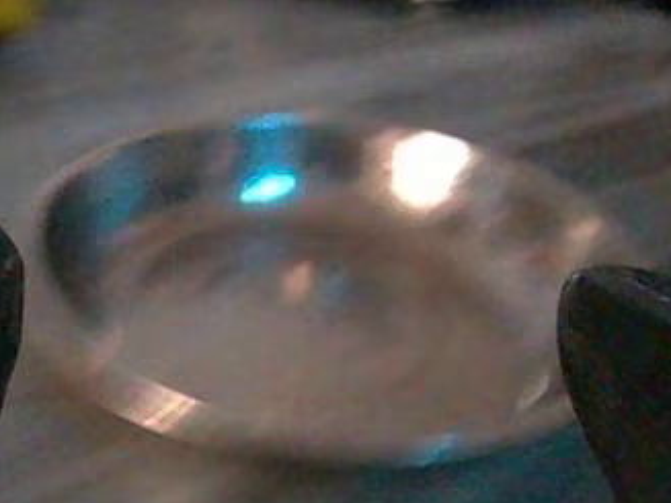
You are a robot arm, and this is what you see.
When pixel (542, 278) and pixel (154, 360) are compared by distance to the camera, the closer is pixel (154, 360).
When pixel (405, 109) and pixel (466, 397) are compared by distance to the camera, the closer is pixel (466, 397).
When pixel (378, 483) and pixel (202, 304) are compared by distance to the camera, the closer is pixel (378, 483).
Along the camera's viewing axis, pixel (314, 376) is 20.6 cm out.
